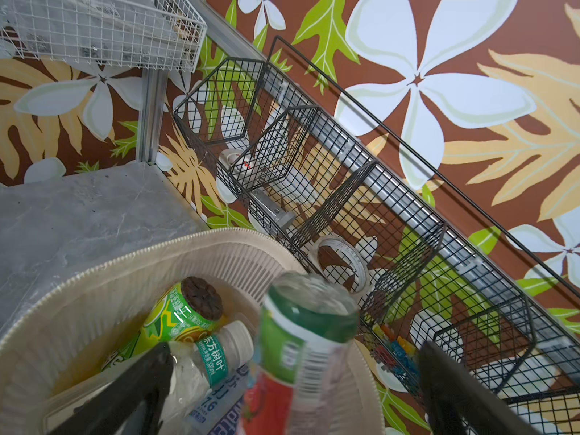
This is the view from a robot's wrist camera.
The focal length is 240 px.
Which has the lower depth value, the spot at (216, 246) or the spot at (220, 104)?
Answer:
The spot at (216, 246), by the look of it.
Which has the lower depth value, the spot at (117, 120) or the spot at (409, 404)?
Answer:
The spot at (409, 404), by the look of it.
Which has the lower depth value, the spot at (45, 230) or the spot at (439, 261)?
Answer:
The spot at (439, 261), by the look of it.
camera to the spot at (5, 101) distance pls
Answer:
Approximately 0.420 m.
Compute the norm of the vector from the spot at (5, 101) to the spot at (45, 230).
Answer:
Best guess: 0.213 m.
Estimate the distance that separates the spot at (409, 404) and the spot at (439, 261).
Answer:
Somewhere around 0.298 m.
